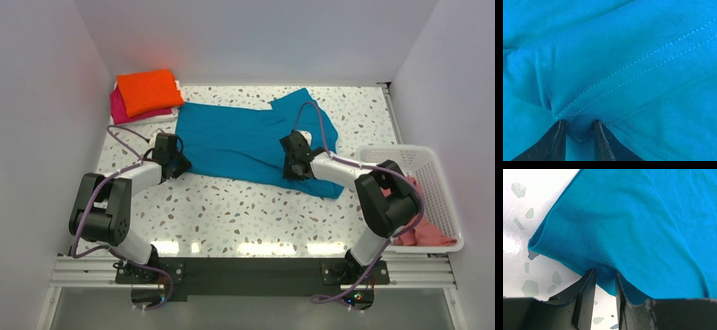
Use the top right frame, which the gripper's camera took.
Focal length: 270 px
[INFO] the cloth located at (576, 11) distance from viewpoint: 0.14m.
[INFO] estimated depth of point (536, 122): 0.15m.
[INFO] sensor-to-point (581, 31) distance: 0.13m.
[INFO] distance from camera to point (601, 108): 0.14m.
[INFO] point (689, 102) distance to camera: 0.15m.
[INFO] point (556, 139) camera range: 0.11m.
